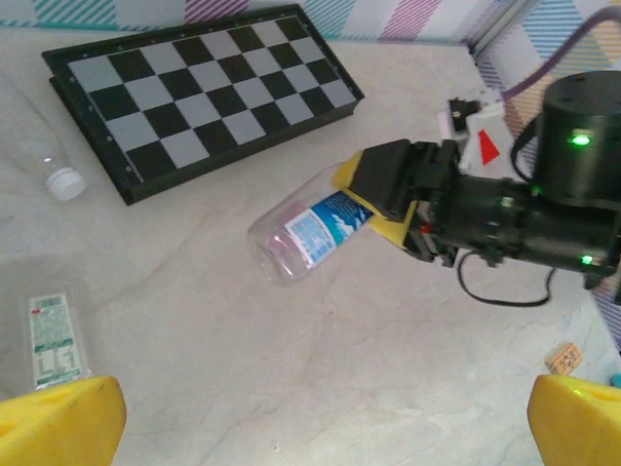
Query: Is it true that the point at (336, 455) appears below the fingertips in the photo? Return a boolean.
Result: True
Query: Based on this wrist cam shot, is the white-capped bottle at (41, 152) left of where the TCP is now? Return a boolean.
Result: True
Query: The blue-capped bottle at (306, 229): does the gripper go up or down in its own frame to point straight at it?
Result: Down
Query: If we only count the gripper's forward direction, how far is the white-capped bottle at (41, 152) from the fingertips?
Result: 322 millimetres
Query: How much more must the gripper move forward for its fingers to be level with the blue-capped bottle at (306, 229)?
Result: 218 millimetres
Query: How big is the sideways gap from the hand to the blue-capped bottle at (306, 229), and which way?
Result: Left by 13 millimetres
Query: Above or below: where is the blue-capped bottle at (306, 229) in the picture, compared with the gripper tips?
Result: Above
